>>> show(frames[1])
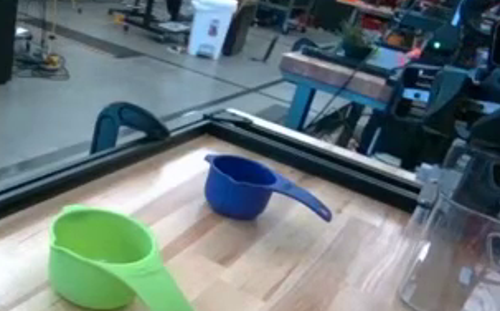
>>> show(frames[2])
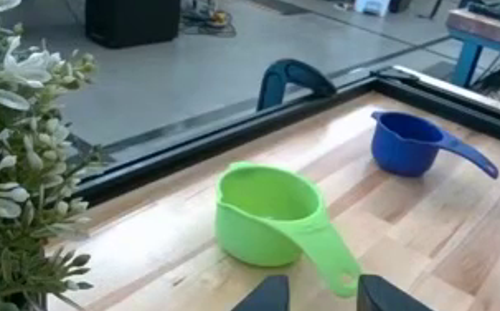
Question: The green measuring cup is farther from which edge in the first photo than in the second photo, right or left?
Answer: right

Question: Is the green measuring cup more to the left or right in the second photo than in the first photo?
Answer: right

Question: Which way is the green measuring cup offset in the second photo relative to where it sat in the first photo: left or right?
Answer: right

